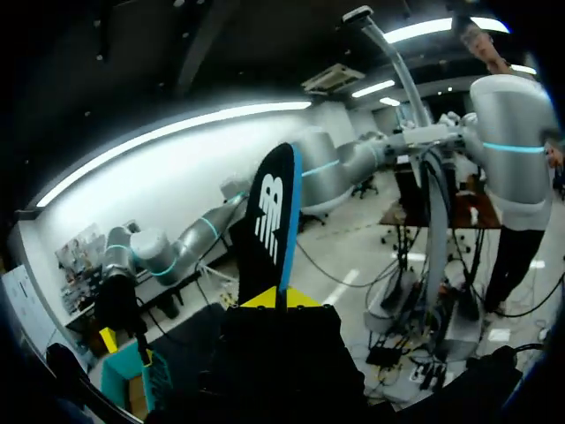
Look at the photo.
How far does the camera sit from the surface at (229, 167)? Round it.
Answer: 3.1 meters
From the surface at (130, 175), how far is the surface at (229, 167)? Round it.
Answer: 1.8 meters
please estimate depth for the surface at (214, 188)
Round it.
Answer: 2.9 meters
